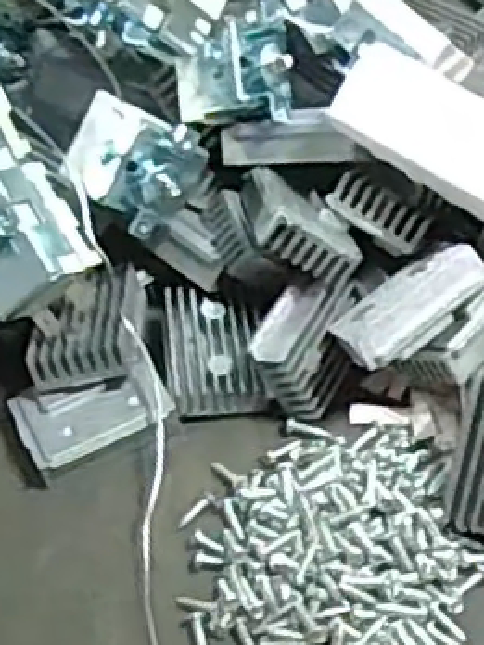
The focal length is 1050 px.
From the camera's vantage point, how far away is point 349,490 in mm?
302

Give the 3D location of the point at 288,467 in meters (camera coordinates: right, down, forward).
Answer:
(0.014, 0.044, 0.314)

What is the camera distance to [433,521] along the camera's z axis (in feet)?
0.959

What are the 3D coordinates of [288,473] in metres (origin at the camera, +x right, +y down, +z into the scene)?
(0.014, 0.046, 0.313)

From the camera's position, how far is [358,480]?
0.304 m

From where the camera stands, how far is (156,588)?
0.293m

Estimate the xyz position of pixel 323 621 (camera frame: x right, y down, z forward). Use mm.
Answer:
(22, 81, 277)

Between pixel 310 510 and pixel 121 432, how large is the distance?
0.063m

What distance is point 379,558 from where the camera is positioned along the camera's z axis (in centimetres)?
28.6

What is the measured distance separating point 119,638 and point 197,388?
0.273 feet

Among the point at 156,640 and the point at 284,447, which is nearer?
the point at 156,640

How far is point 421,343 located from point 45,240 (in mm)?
113

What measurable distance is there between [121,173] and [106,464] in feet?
0.289

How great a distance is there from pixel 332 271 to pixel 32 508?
0.117 meters

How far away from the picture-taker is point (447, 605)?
0.279 metres

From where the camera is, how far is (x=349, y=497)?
0.985ft

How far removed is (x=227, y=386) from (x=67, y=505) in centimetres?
6.1

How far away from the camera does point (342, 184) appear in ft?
1.081

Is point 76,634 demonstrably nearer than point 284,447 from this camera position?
Yes

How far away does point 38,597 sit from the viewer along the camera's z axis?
0.300 meters

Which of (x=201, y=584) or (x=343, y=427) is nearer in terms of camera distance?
(x=201, y=584)
